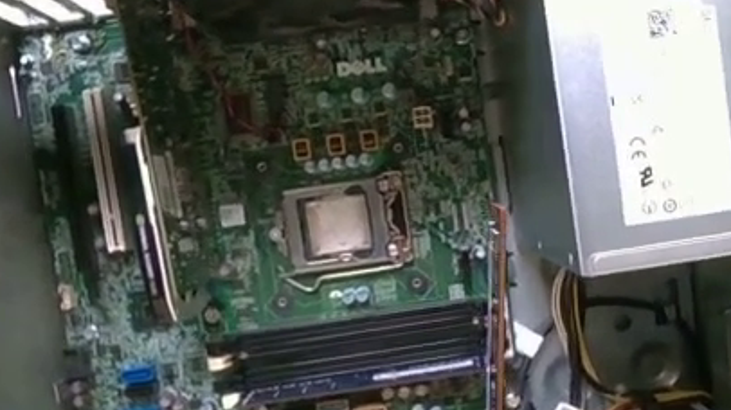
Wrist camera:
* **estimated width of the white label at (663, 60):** 0.043 m
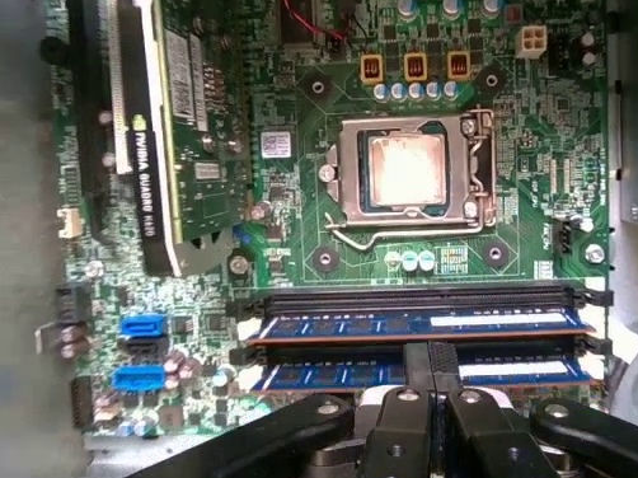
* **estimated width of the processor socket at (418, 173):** 0.050 m
